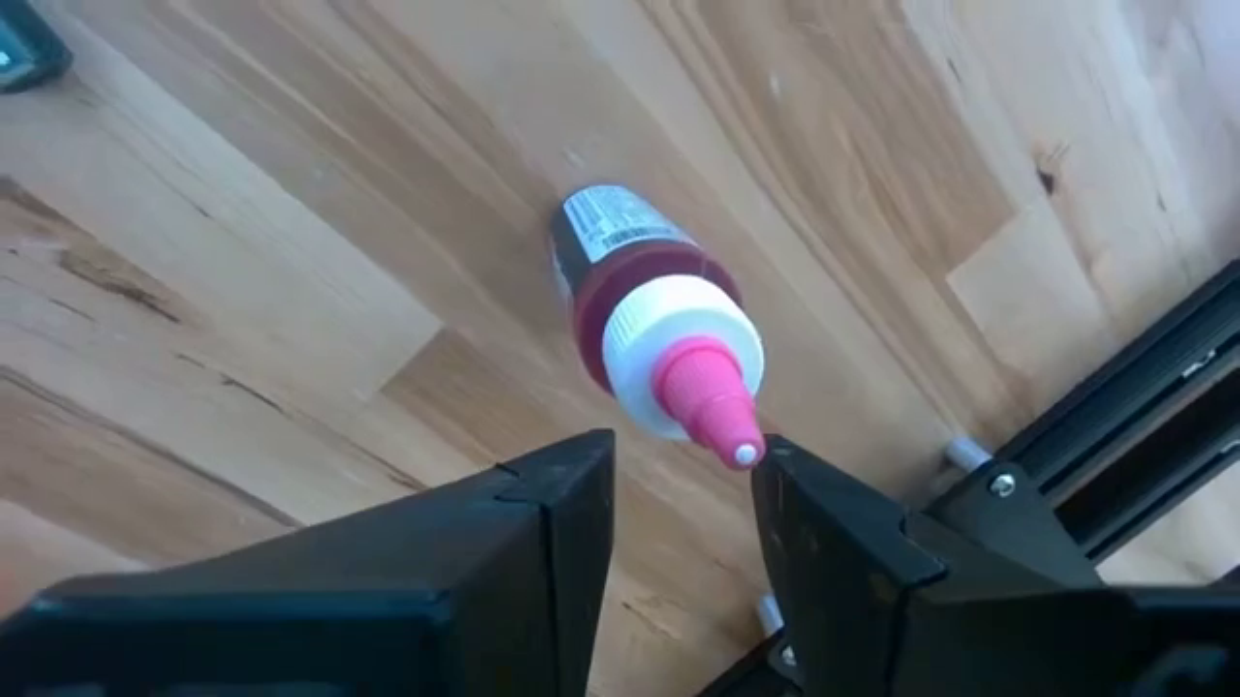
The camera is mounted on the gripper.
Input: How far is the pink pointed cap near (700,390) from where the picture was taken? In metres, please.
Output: The pink pointed cap near (700,390) sits about 0.096 metres away.
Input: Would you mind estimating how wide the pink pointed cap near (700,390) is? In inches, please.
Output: The pink pointed cap near (700,390): about 0.5 inches.
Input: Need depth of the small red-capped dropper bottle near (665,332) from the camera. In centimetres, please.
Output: It's about 10.3 centimetres away.
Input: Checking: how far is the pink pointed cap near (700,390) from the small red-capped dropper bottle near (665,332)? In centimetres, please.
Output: approx 1.2 centimetres
